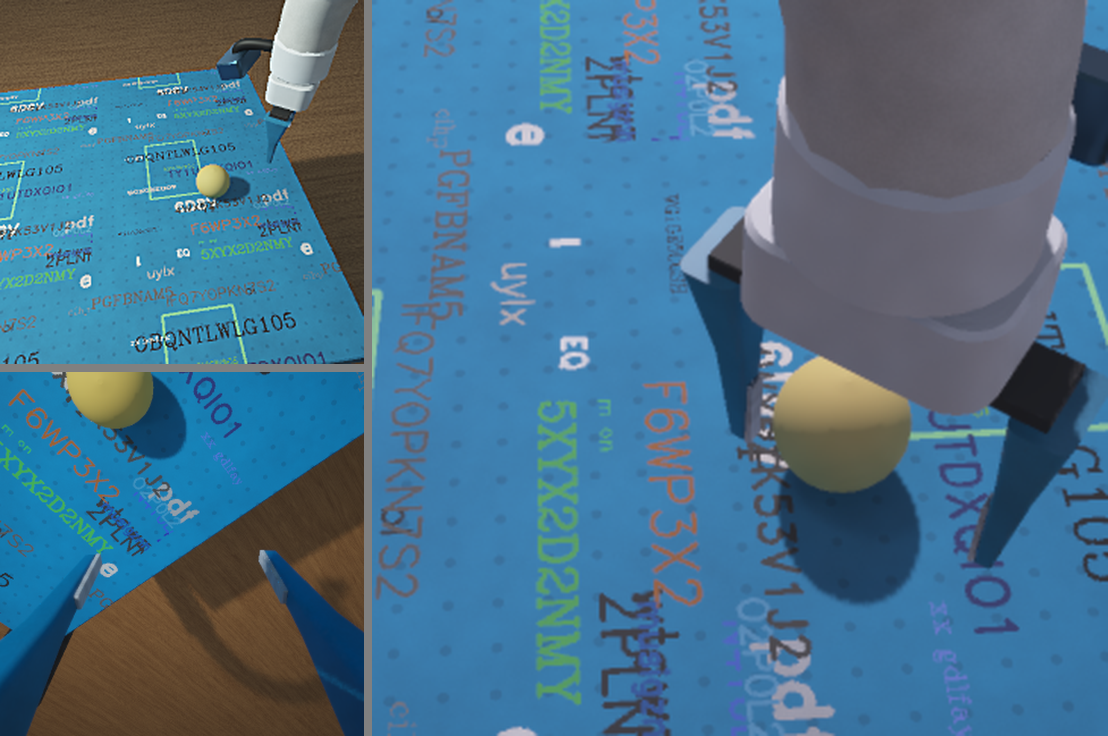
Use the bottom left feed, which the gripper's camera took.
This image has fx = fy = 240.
How far apart, point to point, are the spot at pixel (336, 530) and the spot at pixel (260, 404)?
A: 47.9 cm
B: 99.7 cm
B
depth from camera for the spot at pixel (96, 465)
A: 12.4 cm
B: 20.6 cm
B
Say the depth of the spot at pixel (225, 653).
A: 139.8 cm
B: 82.5 cm
C: 236.7 cm
A
At what distance from the camera does the spot at pixel (143, 592) appear?
A: 66.5 cm
B: 115.7 cm
B
Could you tell me how far apart the spot at pixel (52, 695) and the ball seen at (109, 381) really are?
A: 293.7 cm
B: 181.9 cm
B
